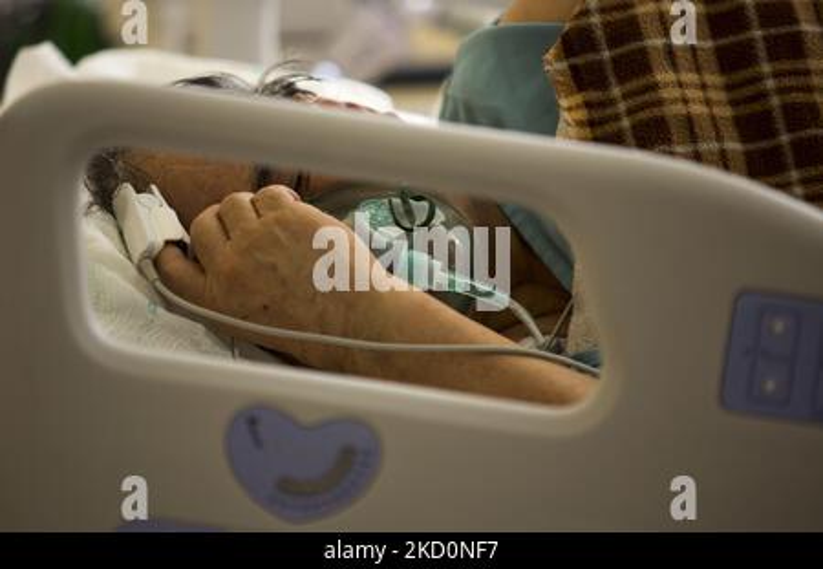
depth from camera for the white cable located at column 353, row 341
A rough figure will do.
90 cm.
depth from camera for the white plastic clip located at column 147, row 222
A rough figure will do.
102 cm.
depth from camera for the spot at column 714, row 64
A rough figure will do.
108 cm.
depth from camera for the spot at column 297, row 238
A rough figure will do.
96 cm.
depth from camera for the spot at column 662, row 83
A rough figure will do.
105 cm.
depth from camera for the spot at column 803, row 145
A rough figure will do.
105 cm.
